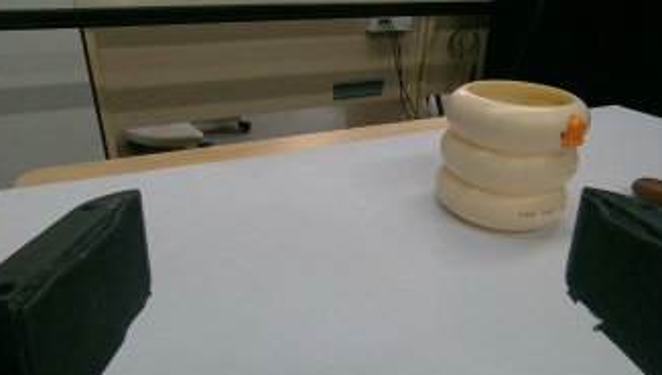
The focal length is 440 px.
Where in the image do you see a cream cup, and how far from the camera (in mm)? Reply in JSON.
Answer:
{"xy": [512, 144], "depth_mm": 313}

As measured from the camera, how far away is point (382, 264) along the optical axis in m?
0.307

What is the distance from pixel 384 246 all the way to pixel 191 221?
15.2 centimetres

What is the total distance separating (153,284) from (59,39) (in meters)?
1.216

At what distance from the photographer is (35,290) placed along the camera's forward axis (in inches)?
2.28

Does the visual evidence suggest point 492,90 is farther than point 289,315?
Yes

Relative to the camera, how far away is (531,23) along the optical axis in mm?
1404

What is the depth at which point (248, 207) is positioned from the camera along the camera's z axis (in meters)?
0.373

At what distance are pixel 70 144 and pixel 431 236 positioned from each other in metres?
1.314

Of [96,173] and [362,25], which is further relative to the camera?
[362,25]

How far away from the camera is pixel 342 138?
1.838ft

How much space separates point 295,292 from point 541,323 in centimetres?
14.5

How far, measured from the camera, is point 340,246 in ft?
1.069

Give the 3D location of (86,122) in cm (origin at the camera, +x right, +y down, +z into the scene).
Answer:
(-74.5, -19.8, 129.6)

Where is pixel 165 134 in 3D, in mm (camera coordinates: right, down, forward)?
(-723, -231, 1884)

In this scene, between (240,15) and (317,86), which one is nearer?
(240,15)

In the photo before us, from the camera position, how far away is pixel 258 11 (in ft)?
3.627

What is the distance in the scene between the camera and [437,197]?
0.400 m
